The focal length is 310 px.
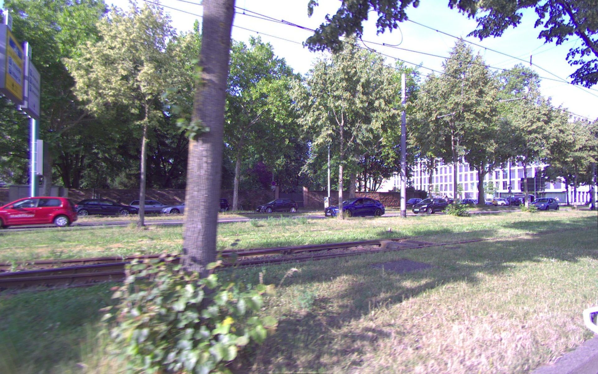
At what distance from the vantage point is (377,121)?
15.7m

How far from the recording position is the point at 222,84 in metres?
2.41

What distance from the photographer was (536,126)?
2689 cm

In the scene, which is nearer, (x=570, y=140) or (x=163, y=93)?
(x=163, y=93)

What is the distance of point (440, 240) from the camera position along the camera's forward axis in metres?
9.20

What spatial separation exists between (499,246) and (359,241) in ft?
12.1

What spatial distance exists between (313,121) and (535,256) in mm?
11656

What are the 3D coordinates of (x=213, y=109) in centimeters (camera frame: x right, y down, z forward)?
(-68, -60, 239)

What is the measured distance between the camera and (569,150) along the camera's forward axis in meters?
31.6

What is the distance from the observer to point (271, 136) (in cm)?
2827

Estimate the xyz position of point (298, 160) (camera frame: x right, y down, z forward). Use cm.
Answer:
(-62, -605, 6608)

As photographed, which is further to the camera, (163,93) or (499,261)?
(499,261)

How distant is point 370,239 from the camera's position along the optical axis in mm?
9463

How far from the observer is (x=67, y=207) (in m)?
15.2

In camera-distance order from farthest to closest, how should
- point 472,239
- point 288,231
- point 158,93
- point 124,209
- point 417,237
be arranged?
point 124,209 → point 288,231 → point 417,237 → point 472,239 → point 158,93

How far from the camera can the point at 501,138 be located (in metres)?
28.3

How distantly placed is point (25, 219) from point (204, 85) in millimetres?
17208

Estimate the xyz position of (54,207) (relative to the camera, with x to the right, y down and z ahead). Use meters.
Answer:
(-11.99, 0.85, 14.91)

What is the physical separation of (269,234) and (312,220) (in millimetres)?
5720

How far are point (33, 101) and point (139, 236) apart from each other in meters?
11.7

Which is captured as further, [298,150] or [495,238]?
[298,150]

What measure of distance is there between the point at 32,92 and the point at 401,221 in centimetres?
1904

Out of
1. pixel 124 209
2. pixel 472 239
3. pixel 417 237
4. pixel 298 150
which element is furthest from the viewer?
pixel 298 150
